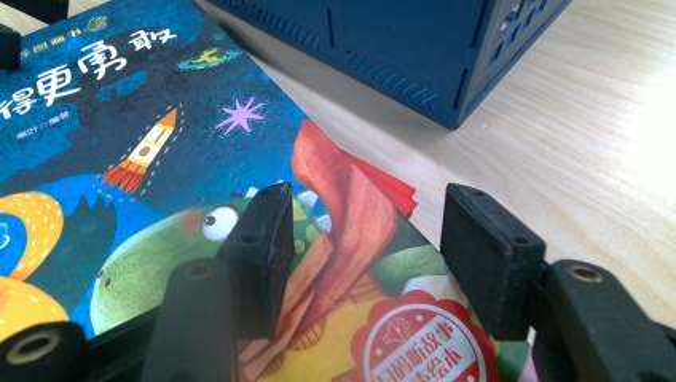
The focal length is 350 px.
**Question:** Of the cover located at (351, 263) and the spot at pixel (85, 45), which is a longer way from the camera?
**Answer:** the spot at pixel (85, 45)

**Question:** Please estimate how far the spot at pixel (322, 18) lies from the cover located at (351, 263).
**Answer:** 6.1 inches

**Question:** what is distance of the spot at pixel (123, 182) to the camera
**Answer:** 4.7 inches

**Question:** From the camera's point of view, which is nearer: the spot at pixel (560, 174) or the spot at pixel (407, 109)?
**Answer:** the spot at pixel (560, 174)

